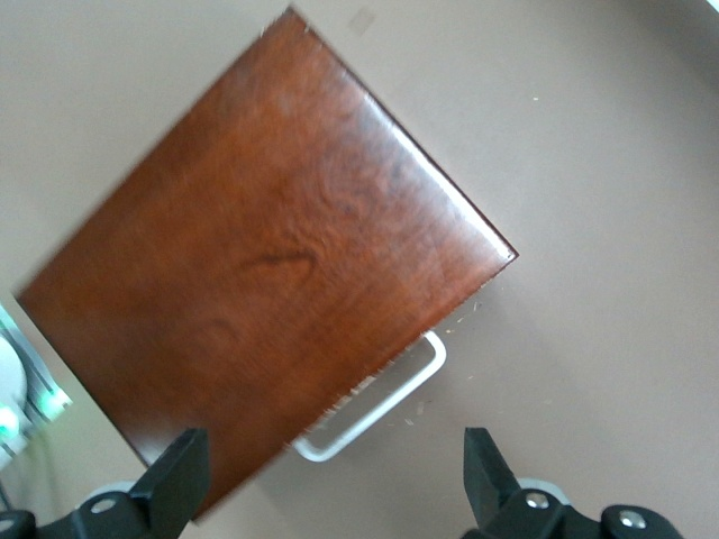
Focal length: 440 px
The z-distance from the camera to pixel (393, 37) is 52.3 cm.
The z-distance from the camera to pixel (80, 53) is 59.5 cm.
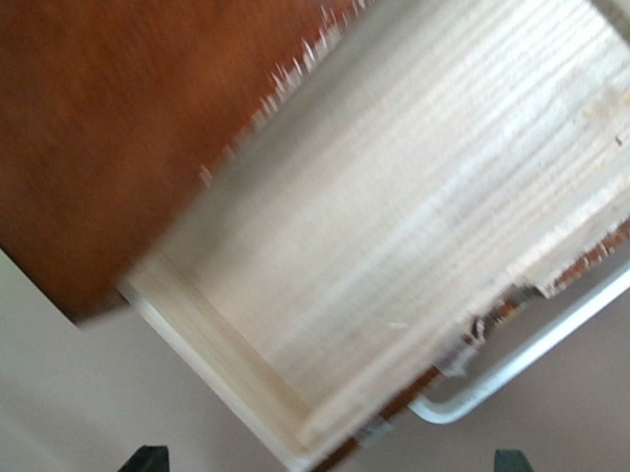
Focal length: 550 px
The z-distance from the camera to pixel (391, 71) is 32.2 cm.
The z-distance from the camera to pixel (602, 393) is 42.5 cm.
